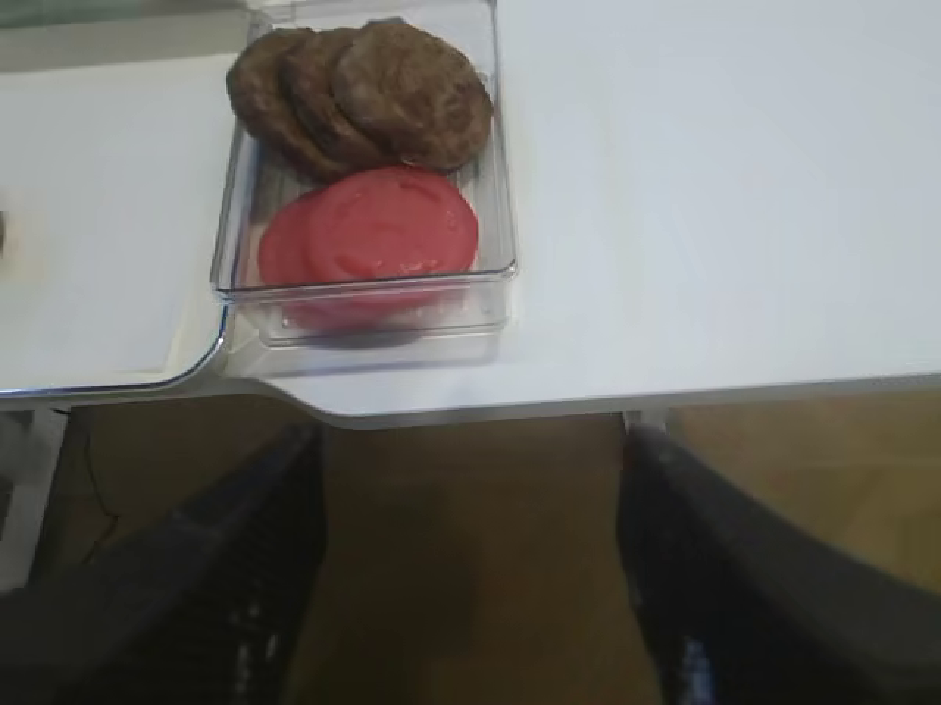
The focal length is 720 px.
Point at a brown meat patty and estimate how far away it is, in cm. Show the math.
Pixel: (309, 62)
Edges: (313, 34), (352, 165)
Size in the image = √((352 - 313)² + (165 - 34)²) = 137 px
Actual size ≈ 6.7 cm
Distance from the camera = focal length · actual size / size in the image = 720 · 6.7 / 137 = 35.2 cm
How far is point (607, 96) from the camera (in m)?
0.419
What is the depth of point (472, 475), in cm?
115.5
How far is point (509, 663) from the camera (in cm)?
101.6
